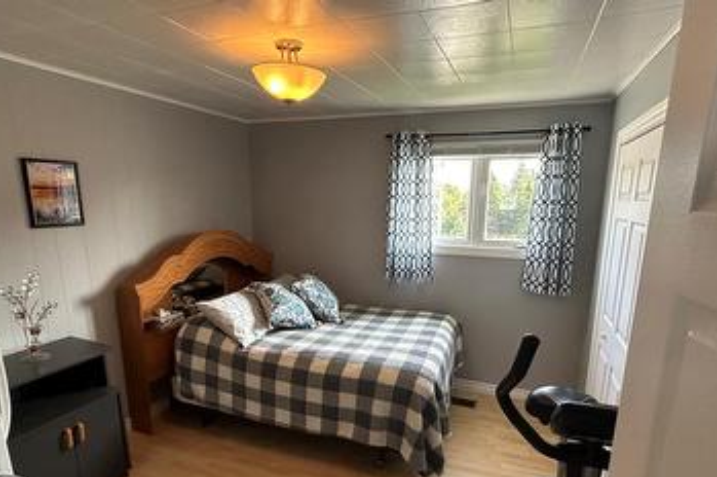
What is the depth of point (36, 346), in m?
2.283
